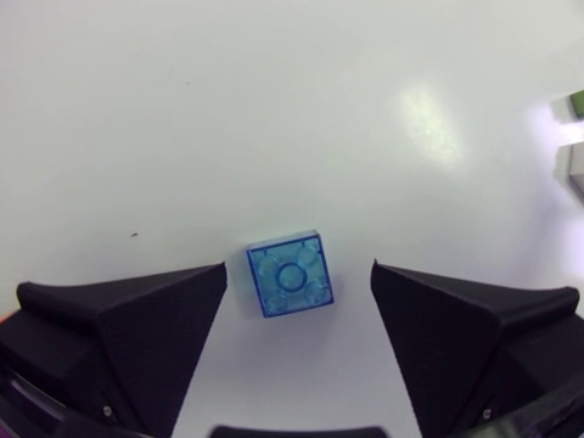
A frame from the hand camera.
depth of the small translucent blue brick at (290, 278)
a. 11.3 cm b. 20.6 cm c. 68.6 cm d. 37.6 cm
a

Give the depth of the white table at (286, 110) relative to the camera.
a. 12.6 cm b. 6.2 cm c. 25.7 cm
a

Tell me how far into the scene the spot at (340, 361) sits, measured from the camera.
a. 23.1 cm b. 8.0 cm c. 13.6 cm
c

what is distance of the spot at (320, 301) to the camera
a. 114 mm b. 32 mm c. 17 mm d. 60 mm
a

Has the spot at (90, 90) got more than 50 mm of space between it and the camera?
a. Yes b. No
a

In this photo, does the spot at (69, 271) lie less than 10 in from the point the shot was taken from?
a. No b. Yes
b

